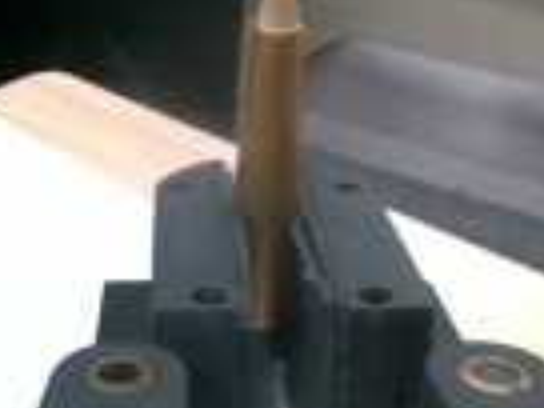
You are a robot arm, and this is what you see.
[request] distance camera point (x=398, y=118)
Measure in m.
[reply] It's about 1.90 meters away.
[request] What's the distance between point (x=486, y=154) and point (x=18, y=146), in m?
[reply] Approximately 1.37 meters.
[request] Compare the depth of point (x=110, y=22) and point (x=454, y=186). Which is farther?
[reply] Looks like point (x=454, y=186).
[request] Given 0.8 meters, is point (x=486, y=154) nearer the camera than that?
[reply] no
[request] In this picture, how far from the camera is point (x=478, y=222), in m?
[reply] Roughly 1.62 meters from the viewpoint.
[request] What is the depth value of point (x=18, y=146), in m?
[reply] Around 0.50 meters.
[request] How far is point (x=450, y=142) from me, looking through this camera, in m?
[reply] About 1.80 meters.
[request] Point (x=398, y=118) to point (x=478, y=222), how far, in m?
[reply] Best guess: 0.37 meters.
